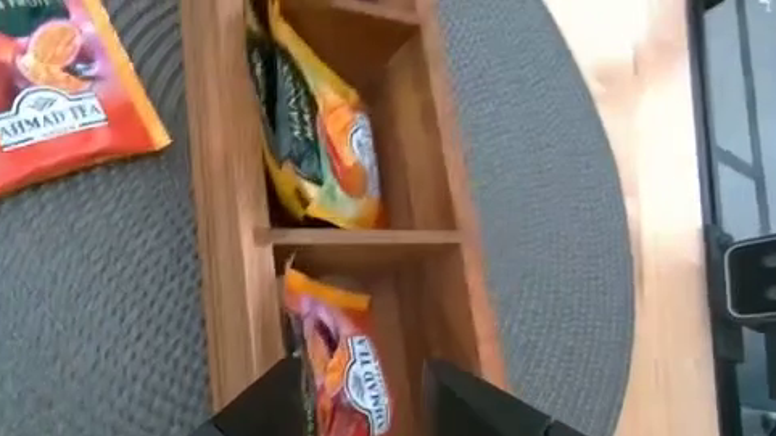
Question: Would the orange sachet located at 12,65 remain out ahead of the end effector after it moves 40 mm forward?
Answer: yep

Question: For a straight-on approach to the orange sachet located at 12,65, what lateral and vertical repositioning does the gripper need first?
Answer: 104 mm left, 67 mm up

